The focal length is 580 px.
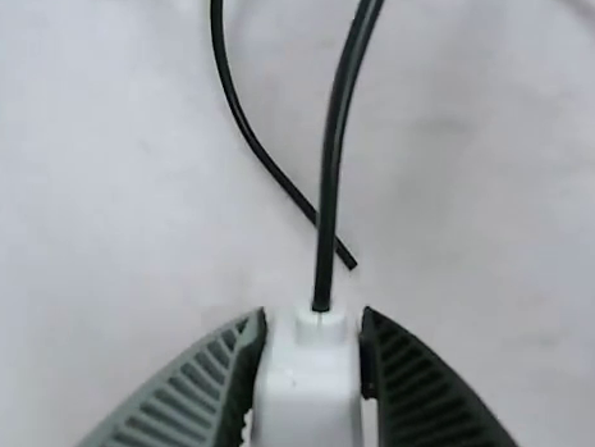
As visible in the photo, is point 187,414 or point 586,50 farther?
point 586,50

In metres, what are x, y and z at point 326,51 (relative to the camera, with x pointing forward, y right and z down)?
(0.171, 0.009, -0.051)

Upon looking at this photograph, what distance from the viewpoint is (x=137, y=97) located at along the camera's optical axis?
0.189 metres

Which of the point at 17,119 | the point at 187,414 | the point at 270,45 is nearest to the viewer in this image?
the point at 187,414

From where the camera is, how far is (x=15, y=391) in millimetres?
214

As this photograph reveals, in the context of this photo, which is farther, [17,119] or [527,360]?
[17,119]

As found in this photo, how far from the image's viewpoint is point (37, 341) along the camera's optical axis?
20.9 centimetres

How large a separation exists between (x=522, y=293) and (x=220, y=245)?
0.093 m

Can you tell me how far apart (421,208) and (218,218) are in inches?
2.53

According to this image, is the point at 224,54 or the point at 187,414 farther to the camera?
the point at 224,54

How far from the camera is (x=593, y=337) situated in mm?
161

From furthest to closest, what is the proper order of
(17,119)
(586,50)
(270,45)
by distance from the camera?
(17,119)
(270,45)
(586,50)

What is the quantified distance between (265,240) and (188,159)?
0.036m

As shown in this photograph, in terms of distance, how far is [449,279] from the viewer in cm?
16.9

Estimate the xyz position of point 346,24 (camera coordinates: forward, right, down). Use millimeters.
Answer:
(169, 14, -58)

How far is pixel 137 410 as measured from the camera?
9.4cm

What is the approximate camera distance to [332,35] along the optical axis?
0.171 metres

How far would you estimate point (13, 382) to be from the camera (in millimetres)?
213

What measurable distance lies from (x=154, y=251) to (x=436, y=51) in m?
0.109

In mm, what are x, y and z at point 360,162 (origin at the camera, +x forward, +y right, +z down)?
(173, 19, -18)

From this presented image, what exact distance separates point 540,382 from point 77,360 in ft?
0.500

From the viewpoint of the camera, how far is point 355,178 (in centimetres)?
17.3

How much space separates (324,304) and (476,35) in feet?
0.311
